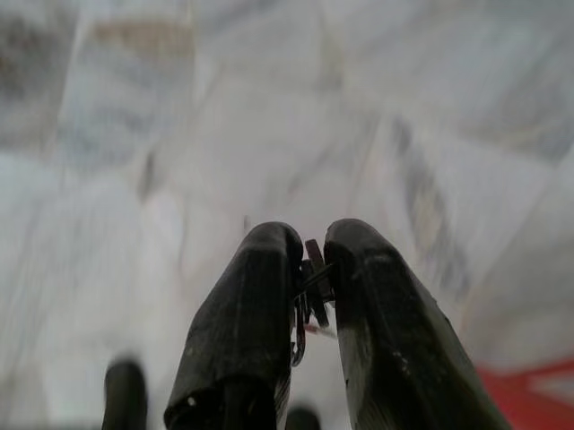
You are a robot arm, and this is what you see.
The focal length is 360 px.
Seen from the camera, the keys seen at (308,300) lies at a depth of 8.1 centimeters.
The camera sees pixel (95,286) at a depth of 71.3 centimeters.
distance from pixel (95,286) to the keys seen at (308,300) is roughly 75.0 centimeters
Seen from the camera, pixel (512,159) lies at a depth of 77.7 centimeters.
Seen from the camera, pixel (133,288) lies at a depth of 70.6 centimeters.
